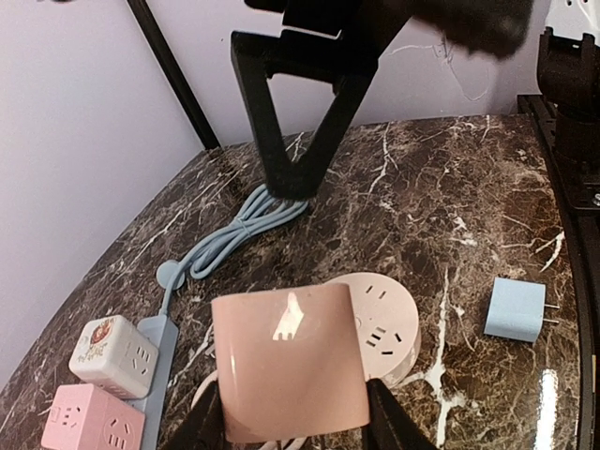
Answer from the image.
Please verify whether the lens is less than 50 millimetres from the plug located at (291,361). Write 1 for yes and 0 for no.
0

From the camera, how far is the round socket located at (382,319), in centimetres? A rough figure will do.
It's roughly 22 centimetres from the lens.

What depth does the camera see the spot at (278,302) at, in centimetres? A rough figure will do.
The depth is 9 centimetres.

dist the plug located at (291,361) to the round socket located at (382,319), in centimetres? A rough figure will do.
About 16 centimetres, straight-line.

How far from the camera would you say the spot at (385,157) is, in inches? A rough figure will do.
Around 17 inches.

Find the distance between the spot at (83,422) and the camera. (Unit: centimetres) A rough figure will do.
Maybe 16 centimetres.

